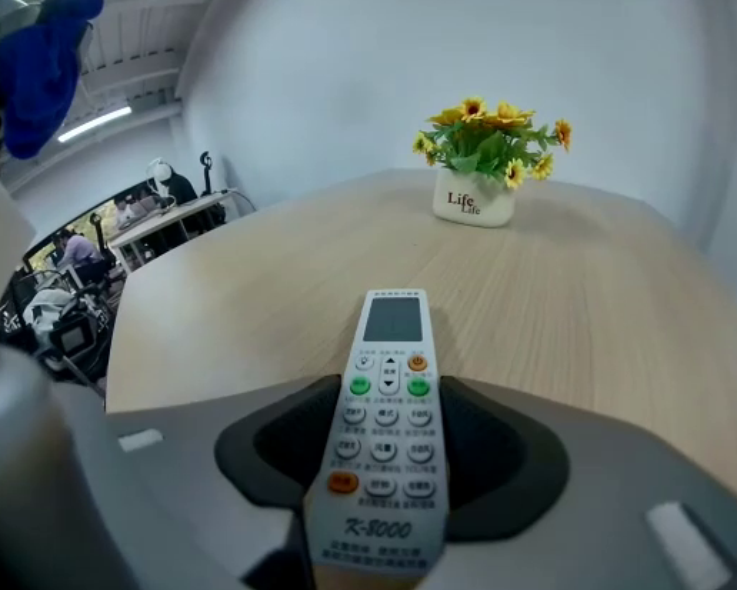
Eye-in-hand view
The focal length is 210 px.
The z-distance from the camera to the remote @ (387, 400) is 9.4 centimeters.
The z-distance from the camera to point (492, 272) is 17.2 centimeters.
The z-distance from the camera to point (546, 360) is 9.7 centimeters.
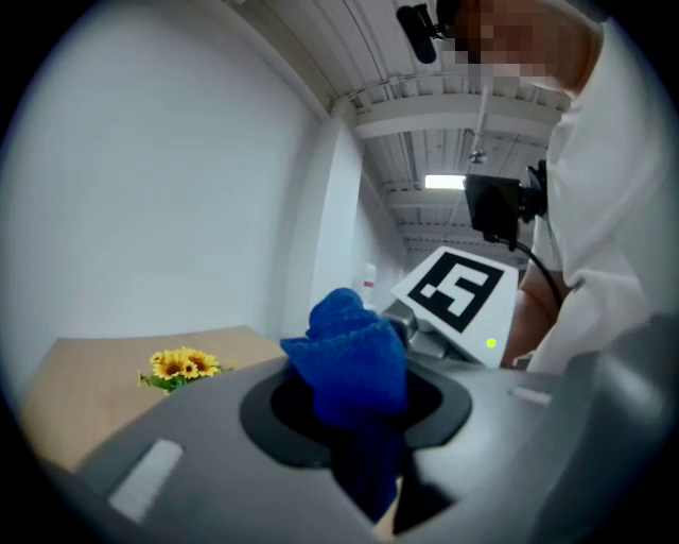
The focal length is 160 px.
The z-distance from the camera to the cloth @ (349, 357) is 6.3 centimeters.
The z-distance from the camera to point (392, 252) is 342.6 centimeters.
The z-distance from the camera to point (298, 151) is 100.6 centimeters.
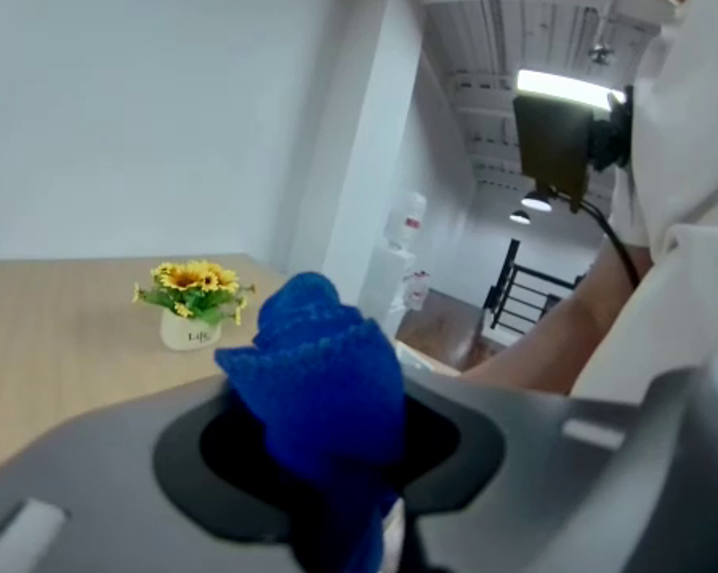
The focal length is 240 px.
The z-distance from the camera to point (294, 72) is 76.4 centimeters.
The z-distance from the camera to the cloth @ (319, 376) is 7.0 centimeters.
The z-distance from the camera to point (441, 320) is 324.1 centimeters.
